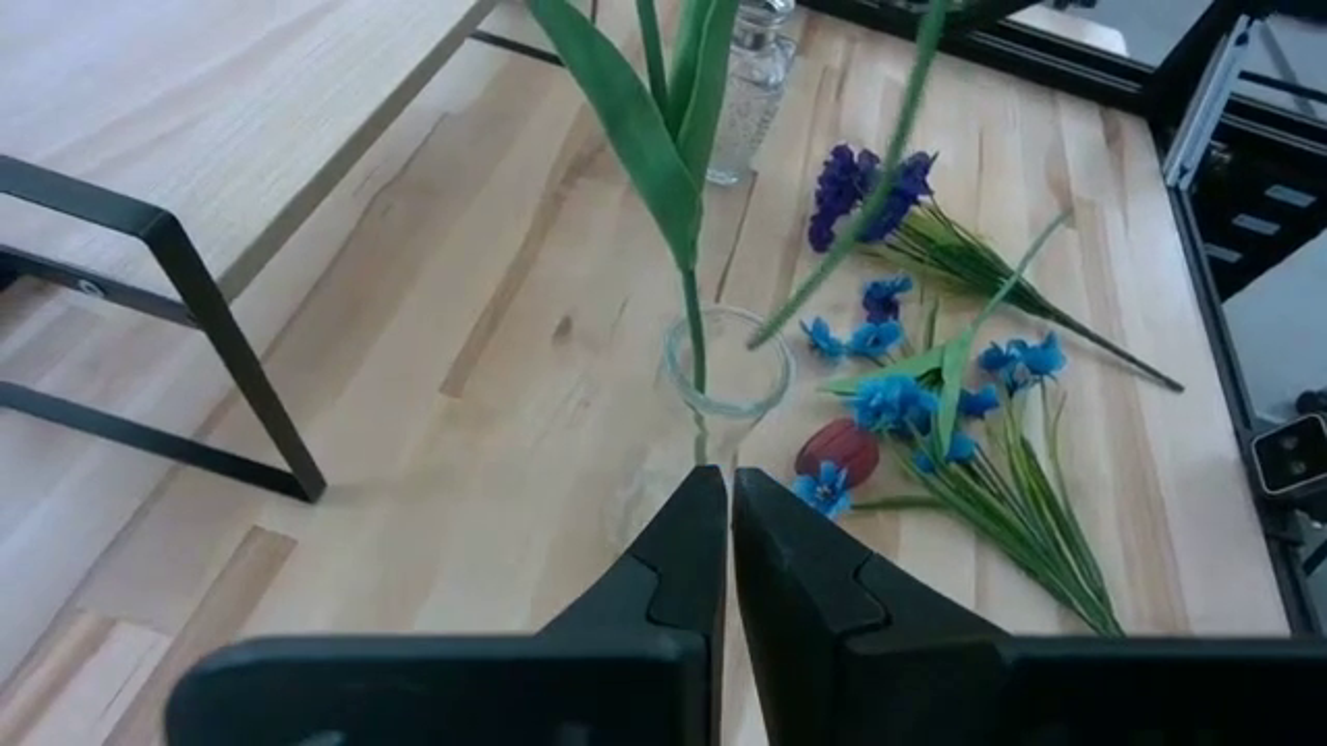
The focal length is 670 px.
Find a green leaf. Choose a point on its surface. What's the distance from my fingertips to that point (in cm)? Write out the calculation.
Where the fingertips would meet: at (731, 496), depth ≈ 11.0 cm
Green leaf: at (625, 106), depth ≈ 16.1 cm
Ahead = object depth - fingertip depth = 16.1 - 11.0 = 5.1 cm
Right of the fingertips ≈ -2.1 cm
Down from the fingertips ≈ -8.5 cm
Straight-line distance = √(ahead² + right² + down²) = √(5.1² + (-2.1)² + (-8.5)²) = 10.1 cm
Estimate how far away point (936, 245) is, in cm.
42.4
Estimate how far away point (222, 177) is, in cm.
21.1
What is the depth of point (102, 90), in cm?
22.0
